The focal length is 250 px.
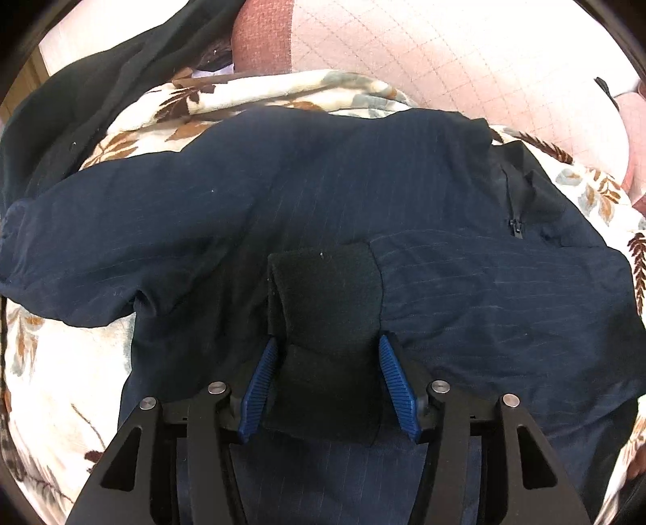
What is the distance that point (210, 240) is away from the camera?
12.1cm

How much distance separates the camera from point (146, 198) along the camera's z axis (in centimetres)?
12.1

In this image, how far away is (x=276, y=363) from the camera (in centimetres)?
10.5

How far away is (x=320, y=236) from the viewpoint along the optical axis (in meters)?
0.125

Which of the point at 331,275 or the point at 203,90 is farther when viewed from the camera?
the point at 203,90

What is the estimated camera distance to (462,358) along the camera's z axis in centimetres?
10.4

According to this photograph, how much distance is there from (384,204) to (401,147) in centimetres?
4.4

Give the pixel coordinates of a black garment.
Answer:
(81,93)

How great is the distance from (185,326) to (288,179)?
9.7cm

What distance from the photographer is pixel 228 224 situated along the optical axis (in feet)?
0.405

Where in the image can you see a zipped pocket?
(515, 210)

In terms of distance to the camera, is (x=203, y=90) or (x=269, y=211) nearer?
(x=269, y=211)

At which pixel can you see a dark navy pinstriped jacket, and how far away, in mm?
[343,194], 130 mm

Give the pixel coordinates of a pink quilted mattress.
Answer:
(464, 53)

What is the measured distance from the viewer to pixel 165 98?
196mm

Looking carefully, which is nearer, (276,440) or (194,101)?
(276,440)

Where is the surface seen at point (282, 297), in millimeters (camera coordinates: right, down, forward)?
(-19, 12, 114)

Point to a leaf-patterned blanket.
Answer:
(61, 364)

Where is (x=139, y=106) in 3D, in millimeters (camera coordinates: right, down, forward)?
(-226, -204, 190)

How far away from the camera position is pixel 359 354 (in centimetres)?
11.0

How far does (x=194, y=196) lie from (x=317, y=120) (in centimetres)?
9.0
